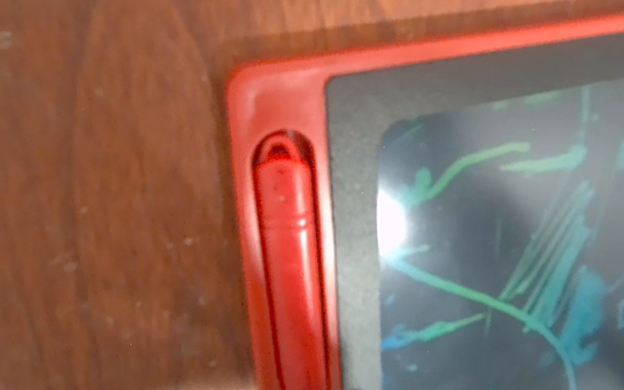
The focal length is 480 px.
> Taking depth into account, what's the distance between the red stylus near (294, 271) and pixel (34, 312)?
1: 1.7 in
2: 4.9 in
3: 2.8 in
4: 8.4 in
1: 1.7 in
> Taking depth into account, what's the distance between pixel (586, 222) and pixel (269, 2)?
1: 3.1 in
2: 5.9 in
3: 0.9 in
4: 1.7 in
1: 3.1 in
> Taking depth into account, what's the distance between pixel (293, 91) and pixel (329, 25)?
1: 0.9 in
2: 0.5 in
2: 0.5 in
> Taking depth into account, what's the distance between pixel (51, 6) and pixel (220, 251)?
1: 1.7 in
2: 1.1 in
1: 1.7 in
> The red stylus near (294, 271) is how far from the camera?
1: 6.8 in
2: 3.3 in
2: 3.3 in
